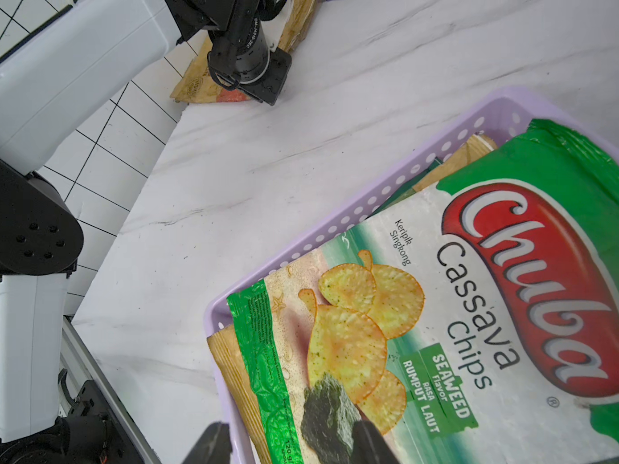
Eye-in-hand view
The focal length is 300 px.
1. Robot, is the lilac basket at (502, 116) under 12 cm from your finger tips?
No
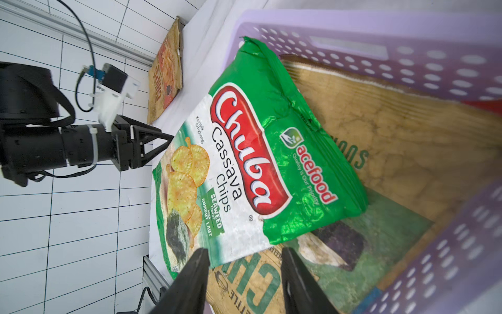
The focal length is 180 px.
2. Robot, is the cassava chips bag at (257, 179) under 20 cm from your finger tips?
Yes
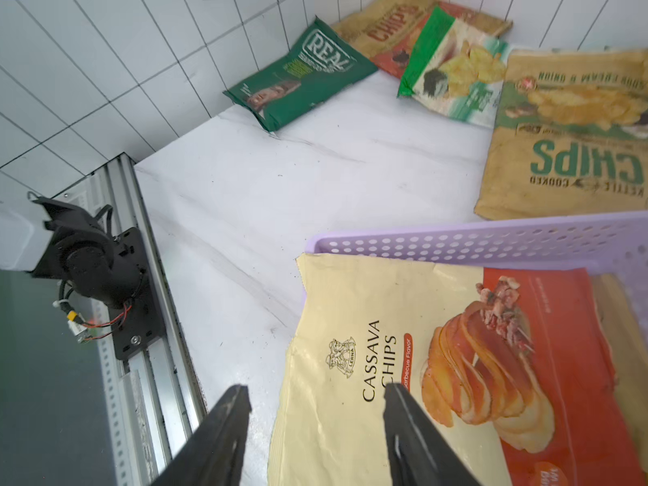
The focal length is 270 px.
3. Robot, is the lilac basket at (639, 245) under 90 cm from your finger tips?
Yes
